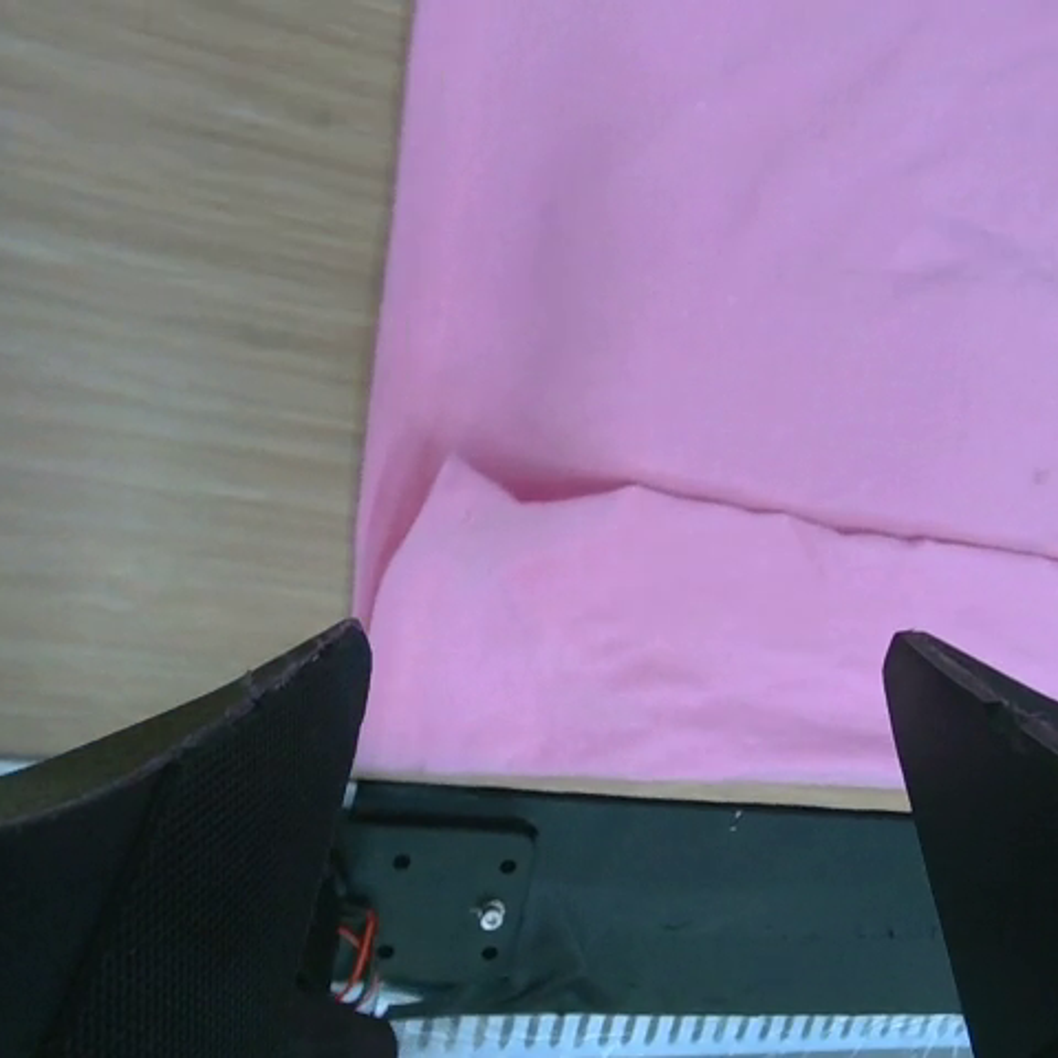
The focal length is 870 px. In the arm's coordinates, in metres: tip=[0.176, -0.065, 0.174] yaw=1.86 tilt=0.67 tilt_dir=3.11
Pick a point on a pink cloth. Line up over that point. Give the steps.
Pink cloth: at (816, 329)
Where the gripper would land: (525, 473)
Error right in the picture ≈ 0.107 m
Error up in the picture ≈ 0.050 m
Picture right, in the arm's axes = (cos(yaw), sin(yaw)) = (cos(1.86), sin(1.86)) = (-0.285, 0.958)
Picture up, in the arm's axes = (-sin(yaw), cos(yaw)) = (-0.958, -0.285)
Move = error right · picture right + error up · picture up = 0.107 · (-0.285, 0.958) + 0.050 · (-0.958, -0.285) = (-0.078, 0.088) m
Goal = tip + move = (0.176, -0.065) + (-0.078, 0.088) = (0.098, 0.023) m
Distance to move = √((-0.078)² + 0.088²) = 0.118 m
Lined up to begin with (within 0.02 m)? 0.118 ≥ 0.02, so no
